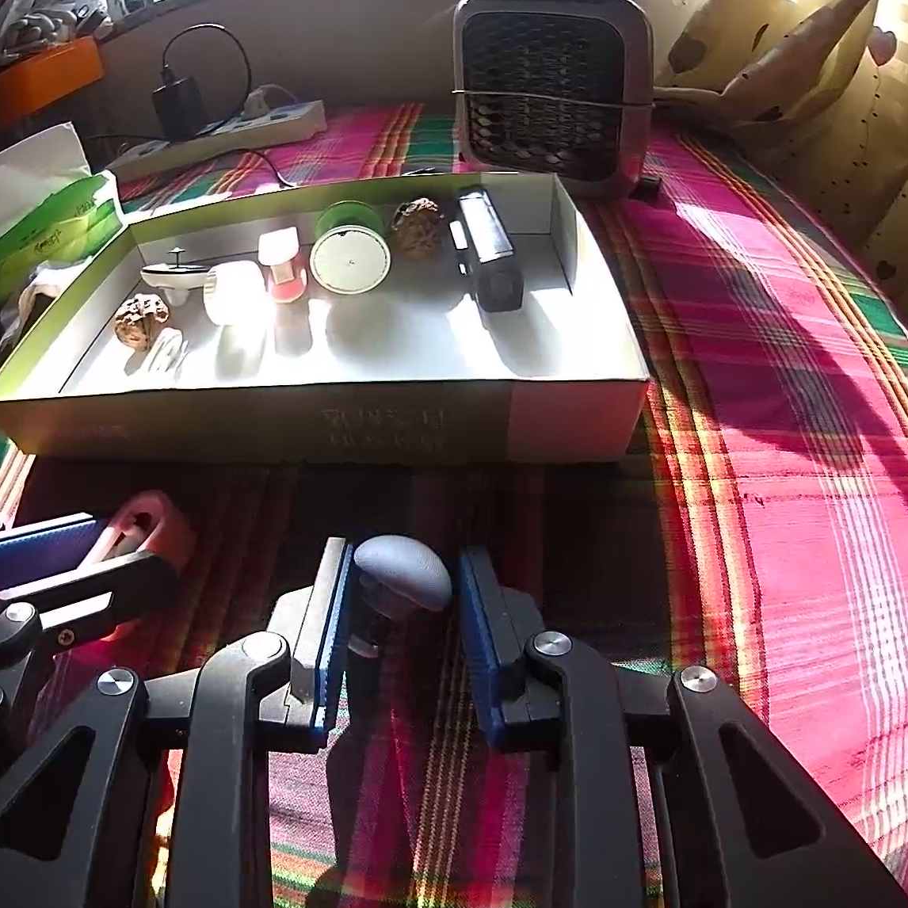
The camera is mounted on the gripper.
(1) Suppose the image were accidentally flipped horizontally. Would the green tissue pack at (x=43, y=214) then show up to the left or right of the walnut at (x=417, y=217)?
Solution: right
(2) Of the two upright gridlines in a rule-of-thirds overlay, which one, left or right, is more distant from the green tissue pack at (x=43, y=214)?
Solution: right
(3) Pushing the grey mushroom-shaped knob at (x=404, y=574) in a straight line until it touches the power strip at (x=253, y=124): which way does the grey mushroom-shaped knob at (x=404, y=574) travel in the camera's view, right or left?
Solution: left
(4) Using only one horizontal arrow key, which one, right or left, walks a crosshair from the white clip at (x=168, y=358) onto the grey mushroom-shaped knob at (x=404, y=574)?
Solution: right
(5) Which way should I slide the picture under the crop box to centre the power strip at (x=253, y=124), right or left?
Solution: right
